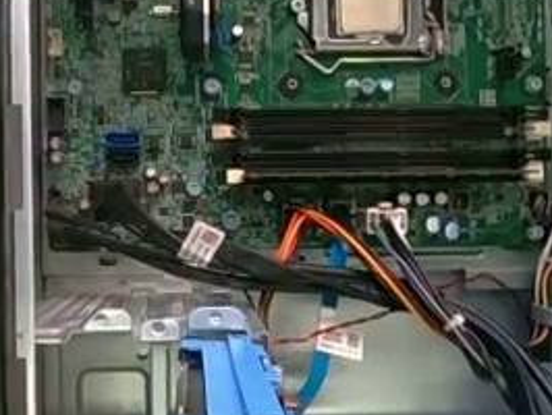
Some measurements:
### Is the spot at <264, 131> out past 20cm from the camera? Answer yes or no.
Yes.

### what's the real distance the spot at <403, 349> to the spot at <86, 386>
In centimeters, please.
Going straight from the spot at <403, 349> to the spot at <86, 386> covers 16.1cm.

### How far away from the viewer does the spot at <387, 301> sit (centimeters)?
Seen from the camera, the spot at <387, 301> lies at a depth of 35.7cm.

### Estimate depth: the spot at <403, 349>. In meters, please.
The depth of the spot at <403, 349> is 0.426m.

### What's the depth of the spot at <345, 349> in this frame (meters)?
From where the picture was taken, the spot at <345, 349> is about 0.364m away.

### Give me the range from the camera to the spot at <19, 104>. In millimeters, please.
From the lens, the spot at <19, 104> is about 239mm away.

